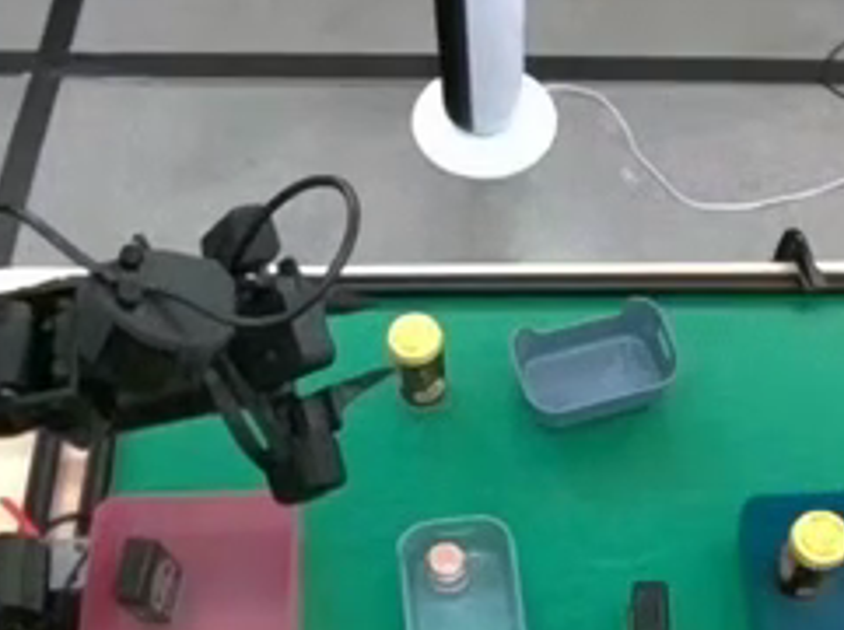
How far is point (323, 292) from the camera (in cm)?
73.7
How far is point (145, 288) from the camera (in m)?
0.58
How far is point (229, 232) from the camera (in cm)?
70.1
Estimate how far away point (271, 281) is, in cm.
64.7
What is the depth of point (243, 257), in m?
0.70
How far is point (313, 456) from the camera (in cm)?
69.2
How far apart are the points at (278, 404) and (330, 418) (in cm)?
3.4
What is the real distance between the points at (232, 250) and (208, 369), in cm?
8.7
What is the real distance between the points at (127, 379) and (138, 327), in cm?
4.9
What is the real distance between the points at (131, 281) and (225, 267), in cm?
14.1
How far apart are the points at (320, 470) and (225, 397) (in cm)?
7.3
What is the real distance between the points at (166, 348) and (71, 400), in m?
0.07
